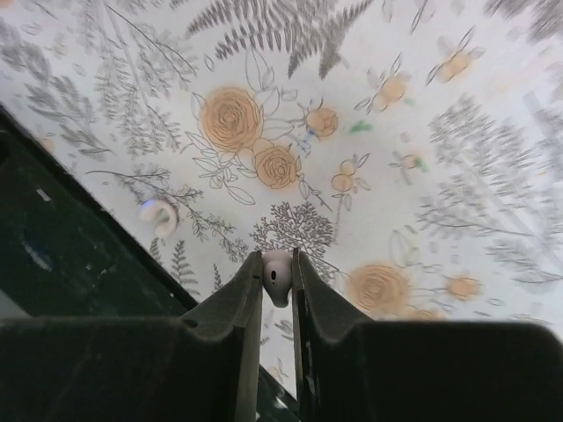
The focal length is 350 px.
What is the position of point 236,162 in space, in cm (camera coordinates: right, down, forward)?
(-3.0, -3.4, 22.4)

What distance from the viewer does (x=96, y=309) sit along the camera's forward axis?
279mm

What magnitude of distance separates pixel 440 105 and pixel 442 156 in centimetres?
3.0

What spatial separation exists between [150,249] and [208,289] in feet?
0.169

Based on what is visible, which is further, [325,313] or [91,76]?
[91,76]

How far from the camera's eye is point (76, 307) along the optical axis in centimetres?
28.1

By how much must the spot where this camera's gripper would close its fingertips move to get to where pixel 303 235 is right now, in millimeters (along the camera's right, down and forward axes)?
(16, -6, 81)

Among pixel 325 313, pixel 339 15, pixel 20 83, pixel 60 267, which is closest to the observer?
pixel 325 313

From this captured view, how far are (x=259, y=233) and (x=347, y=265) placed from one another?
2.47 inches

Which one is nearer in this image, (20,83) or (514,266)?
(514,266)

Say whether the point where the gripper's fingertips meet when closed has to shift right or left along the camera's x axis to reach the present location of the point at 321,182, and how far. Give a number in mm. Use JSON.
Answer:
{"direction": "right", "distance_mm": 26}

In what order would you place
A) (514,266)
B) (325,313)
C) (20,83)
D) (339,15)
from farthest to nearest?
(20,83)
(514,266)
(339,15)
(325,313)

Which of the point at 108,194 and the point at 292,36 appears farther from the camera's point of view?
the point at 108,194

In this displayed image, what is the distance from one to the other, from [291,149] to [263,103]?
0.107 feet

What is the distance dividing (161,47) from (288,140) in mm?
97

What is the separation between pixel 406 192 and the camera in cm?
21.1

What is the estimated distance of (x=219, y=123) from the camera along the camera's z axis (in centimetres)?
21.9

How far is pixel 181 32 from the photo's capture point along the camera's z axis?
0.680 feet

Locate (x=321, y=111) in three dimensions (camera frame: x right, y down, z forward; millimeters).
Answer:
(24, -62, 206)

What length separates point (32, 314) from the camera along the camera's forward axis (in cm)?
29.2

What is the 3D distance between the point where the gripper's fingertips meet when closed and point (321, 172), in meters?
0.085

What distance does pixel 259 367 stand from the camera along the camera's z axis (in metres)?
0.268

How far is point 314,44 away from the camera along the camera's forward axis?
7.74 inches

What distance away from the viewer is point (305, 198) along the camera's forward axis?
22.3 cm

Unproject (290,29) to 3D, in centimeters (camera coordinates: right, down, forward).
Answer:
(0.5, -10.6, 19.7)

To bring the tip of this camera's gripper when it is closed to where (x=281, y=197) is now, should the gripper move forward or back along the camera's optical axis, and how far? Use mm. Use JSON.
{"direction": "forward", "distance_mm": 76}

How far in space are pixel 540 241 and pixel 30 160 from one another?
1.156 ft
